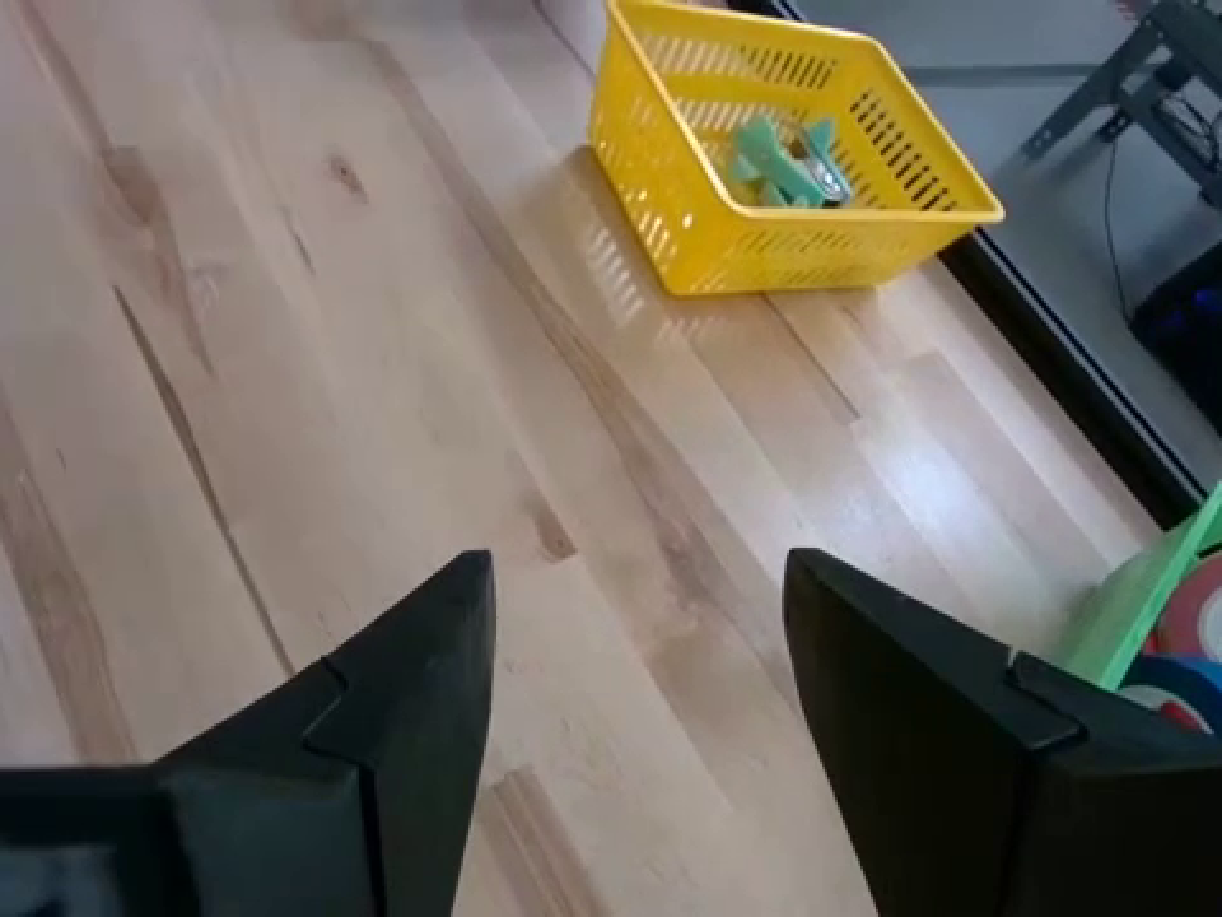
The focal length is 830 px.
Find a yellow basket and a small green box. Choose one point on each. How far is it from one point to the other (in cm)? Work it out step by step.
Yellow basket: pixel (706, 67), depth ≈ 34.8 cm
Small green box: pixel (1154, 576), depth ≈ 26.6 cm
Gap in the image plane ≈ 24.3 cm
Depth gap = 34.8 - 26.6 = 8.2 cm
Total distance = √(gap in the image plane² + depth gap²) = √(24.3² + 8.2²) = 25.6 cm
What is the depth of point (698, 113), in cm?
36.3
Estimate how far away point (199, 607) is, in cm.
19.5
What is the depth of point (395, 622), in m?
0.083
